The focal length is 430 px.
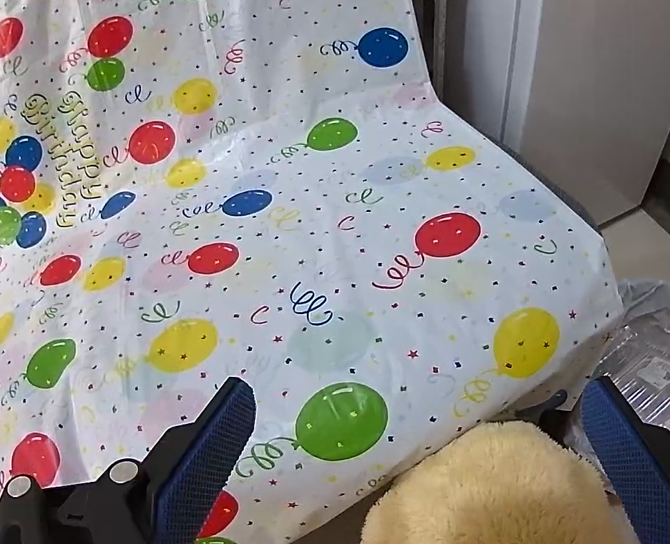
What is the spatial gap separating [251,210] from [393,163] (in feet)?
0.436

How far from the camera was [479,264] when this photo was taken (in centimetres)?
27.6

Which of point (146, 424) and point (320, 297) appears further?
point (320, 297)

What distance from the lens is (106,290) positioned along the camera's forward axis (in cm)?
30.6

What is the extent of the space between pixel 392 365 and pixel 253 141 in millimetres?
284

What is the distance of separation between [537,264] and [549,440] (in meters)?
0.122

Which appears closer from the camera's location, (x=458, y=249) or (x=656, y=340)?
(x=458, y=249)

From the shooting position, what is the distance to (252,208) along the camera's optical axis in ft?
1.197

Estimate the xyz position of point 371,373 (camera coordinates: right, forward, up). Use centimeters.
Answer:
(2.0, 24.0, -5.8)

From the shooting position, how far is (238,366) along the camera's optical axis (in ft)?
0.835

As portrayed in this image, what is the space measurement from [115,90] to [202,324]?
27.4 centimetres

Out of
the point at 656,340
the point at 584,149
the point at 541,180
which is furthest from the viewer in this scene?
the point at 584,149

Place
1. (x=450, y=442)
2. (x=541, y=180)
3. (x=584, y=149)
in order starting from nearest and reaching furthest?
1. (x=450, y=442)
2. (x=541, y=180)
3. (x=584, y=149)

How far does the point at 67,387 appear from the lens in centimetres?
24.9

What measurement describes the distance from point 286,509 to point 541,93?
23.62 inches

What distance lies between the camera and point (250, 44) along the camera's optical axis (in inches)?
15.19

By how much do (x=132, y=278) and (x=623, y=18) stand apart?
72.0cm

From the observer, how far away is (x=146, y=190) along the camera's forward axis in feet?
1.341

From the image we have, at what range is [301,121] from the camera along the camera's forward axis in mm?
424

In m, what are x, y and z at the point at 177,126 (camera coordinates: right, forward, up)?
(-0.168, 0.404, 0.147)

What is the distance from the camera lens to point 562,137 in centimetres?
60.8

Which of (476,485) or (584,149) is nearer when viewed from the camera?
(476,485)

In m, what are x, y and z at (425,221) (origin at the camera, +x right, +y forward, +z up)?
(0.067, 0.314, 0.038)
